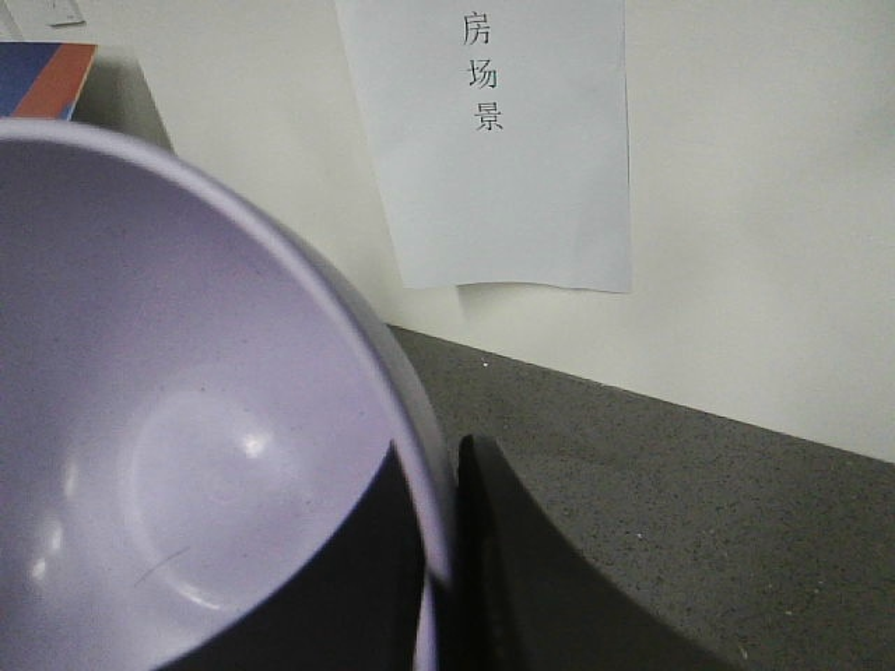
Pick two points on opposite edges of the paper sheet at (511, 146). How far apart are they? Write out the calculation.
Real size ~ 20.1 cm
Endpoints: (371, 146), (627, 146)
Size in the image = 627 - 371 = 256 px
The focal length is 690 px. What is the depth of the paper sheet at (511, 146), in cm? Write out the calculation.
Depth = focal length * real size / size in the image = 690 * 20.1 / 256 = 54.2 cm
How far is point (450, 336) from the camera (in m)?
0.76
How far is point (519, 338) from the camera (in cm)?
69.1
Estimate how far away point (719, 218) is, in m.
0.49
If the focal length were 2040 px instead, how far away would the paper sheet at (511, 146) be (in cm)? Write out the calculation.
Depth = focal length * real size / size in the image = 2040 * 20.1 / 256 = 160.2 cm
